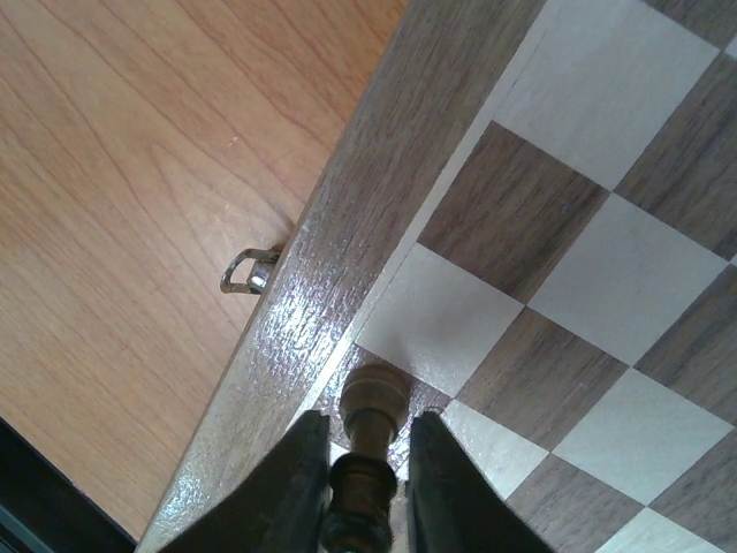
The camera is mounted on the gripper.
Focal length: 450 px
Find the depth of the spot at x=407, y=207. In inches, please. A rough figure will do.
The depth is 4 in.
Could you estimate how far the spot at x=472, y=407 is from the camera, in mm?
It's about 116 mm away.
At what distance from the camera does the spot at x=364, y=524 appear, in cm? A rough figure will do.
It's roughly 8 cm from the lens.
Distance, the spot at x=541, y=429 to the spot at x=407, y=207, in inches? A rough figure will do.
They're about 3 in apart.
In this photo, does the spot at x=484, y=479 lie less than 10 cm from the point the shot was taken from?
yes
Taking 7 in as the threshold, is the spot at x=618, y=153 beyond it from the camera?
no
